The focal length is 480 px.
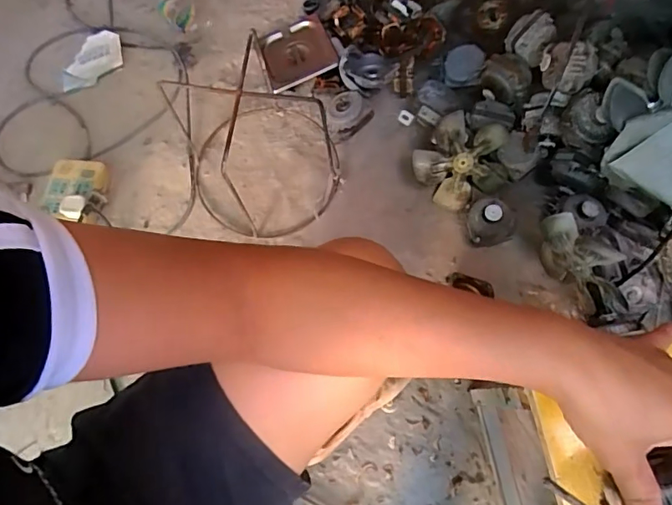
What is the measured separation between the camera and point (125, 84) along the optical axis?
1023 millimetres

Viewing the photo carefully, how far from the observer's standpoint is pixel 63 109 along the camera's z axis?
1.02 metres

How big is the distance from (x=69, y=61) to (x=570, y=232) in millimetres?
1062

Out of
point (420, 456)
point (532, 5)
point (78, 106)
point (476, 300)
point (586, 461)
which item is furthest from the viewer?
point (78, 106)

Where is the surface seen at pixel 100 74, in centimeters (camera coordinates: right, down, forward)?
(-49.4, -37.6, 103.5)

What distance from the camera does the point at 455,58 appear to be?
3.105ft

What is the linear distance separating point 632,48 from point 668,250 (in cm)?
34.6

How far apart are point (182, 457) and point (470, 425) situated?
55.5cm

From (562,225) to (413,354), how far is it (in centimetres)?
58.4

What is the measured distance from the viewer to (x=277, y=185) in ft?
3.08

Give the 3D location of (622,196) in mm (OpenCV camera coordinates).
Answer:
(491, -97, 790)

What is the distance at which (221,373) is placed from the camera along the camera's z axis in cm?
35.9

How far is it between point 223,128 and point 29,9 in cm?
57.5

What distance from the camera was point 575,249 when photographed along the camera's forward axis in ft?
2.44

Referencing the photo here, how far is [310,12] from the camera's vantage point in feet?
3.54

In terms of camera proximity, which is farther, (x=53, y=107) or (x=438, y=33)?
(x=53, y=107)

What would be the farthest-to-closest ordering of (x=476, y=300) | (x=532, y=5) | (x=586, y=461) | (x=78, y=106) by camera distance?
(x=78, y=106) > (x=532, y=5) > (x=586, y=461) > (x=476, y=300)

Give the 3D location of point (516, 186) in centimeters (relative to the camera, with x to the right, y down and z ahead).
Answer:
(36.4, -13.2, 93.9)

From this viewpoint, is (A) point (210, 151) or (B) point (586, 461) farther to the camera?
(A) point (210, 151)

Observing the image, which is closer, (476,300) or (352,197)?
(476,300)

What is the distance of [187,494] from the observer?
1.161 ft

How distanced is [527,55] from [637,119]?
10.33 inches

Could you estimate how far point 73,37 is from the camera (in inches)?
41.98
